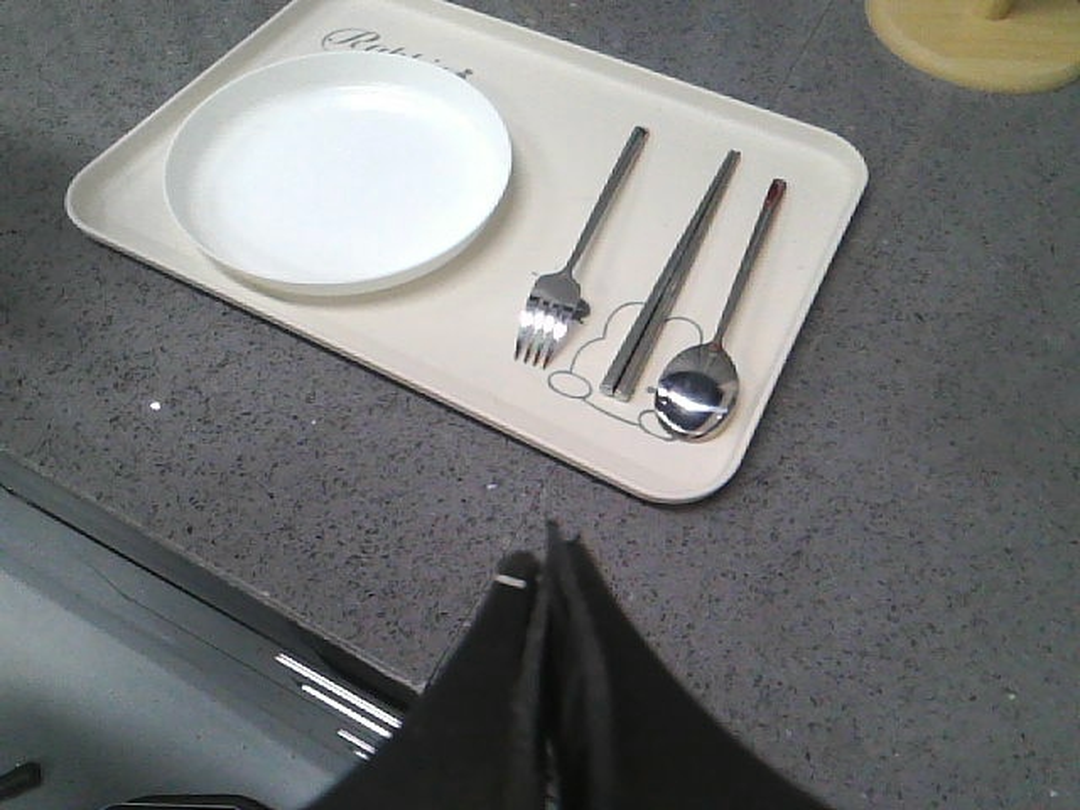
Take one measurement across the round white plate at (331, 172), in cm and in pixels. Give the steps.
Physical size: about 18.1 cm
Opposite edges: (166, 173), (508, 173)
Apparent size = 508 - 166 = 342 px
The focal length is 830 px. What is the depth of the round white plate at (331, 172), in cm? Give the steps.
Depth = focal length * physical size / apparent size = 830 * 18.1 / 342 = 43.9 cm
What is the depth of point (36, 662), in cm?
115.3
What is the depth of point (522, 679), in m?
0.081
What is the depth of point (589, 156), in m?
0.482
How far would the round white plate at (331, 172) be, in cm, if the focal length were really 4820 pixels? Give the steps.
Depth = focal length * physical size / apparent size = 4820 * 18.1 / 342 = 255.1 cm
